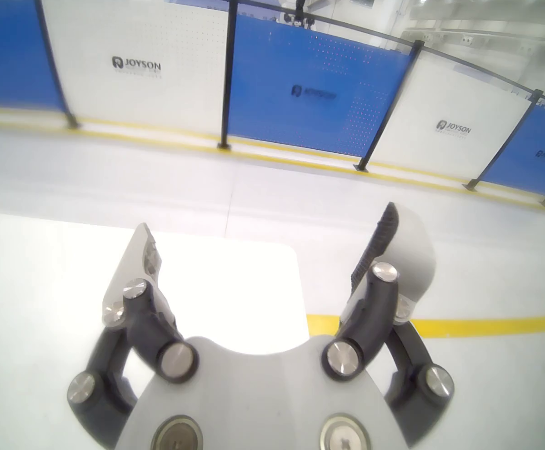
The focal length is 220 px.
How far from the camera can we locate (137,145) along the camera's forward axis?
1795mm

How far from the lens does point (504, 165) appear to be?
2.420 m

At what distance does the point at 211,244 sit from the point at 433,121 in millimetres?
2581

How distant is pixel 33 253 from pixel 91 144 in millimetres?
1865

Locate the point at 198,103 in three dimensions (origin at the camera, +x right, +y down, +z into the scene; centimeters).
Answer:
(-66.3, -108.1, 184.8)

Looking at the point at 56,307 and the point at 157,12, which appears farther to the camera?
the point at 157,12

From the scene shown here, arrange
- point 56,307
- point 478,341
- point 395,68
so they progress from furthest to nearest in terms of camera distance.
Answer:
point 395,68 > point 478,341 > point 56,307

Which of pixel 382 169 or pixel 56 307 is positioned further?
pixel 382 169

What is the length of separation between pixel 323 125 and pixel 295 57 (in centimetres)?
62.6

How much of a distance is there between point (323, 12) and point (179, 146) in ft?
5.196

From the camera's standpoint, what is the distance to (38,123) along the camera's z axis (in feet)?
5.828

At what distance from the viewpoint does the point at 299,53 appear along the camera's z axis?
1.609m

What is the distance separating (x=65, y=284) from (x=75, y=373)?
15.0 cm

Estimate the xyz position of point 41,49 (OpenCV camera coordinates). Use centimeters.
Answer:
(-186.6, -139.5, 143.4)

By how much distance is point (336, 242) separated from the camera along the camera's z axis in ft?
4.845

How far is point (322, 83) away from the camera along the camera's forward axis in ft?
5.816

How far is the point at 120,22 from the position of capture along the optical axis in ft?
4.542

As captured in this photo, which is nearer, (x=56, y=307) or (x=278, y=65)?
(x=56, y=307)

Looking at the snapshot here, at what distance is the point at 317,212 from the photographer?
64.88 inches

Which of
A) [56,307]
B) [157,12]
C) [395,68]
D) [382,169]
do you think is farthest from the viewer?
[382,169]

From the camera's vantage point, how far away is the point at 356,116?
198.2 cm

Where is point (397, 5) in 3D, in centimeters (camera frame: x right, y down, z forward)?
(97.9, -170.9, 148.7)

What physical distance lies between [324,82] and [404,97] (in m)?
0.780
